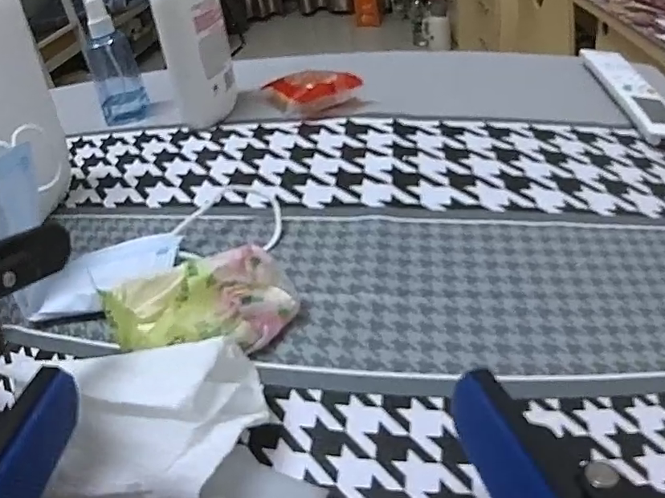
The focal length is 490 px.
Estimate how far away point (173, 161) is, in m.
0.373
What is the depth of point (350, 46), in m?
2.778
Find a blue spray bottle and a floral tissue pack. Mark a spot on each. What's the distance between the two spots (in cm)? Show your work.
Blue spray bottle: at (110, 67), depth ≈ 42.6 cm
Floral tissue pack: at (214, 300), depth ≈ 20.4 cm
Difference in the image plane ≈ 22.1 cm
Depth difference = 42.6 - 20.4 = 22.2 cm
Total distance = √(difference in the image plane² + depth difference²) = √(22.1² + 22.2²) = 31.3 cm
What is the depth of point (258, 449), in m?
0.177
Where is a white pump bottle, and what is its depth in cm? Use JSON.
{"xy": [190, 35], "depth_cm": 35.8}
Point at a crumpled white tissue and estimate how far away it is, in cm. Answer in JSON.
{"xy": [166, 428], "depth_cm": 15.1}
